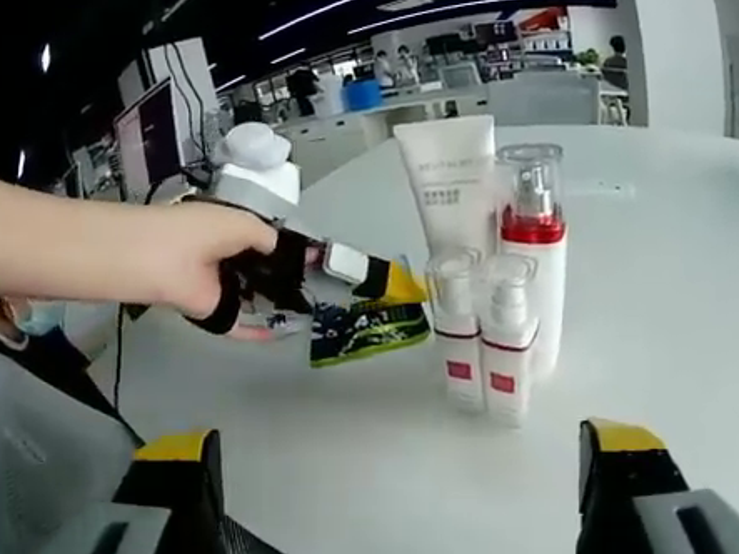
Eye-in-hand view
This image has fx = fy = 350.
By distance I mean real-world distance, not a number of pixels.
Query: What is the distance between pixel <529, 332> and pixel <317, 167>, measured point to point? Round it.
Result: 305 centimetres
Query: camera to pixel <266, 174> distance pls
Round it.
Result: 23 centimetres
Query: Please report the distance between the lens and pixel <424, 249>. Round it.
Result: 44 centimetres
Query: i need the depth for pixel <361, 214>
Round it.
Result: 61 centimetres
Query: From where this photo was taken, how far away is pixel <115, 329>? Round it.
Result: 50 centimetres
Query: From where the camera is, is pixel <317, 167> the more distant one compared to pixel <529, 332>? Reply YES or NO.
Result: YES
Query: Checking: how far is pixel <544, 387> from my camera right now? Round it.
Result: 22 centimetres
